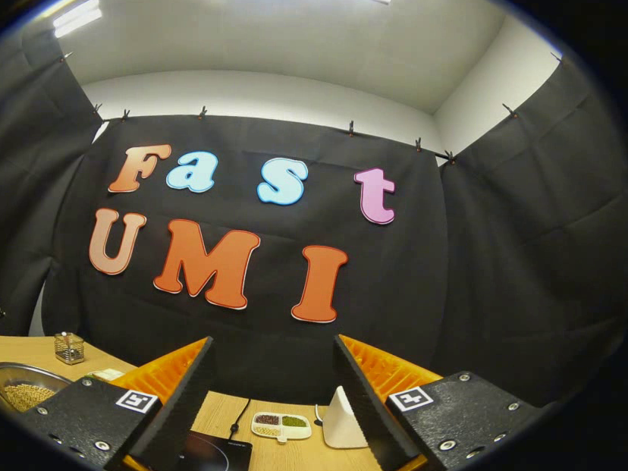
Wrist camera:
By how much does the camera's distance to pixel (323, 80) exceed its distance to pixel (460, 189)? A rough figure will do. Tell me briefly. 77 cm, approximately.
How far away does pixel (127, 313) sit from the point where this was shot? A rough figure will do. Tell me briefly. Close to 63 cm.
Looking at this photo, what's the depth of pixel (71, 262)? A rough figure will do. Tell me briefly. Roughly 60 cm from the viewpoint.
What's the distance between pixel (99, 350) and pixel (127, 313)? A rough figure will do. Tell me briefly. Close to 25 cm.
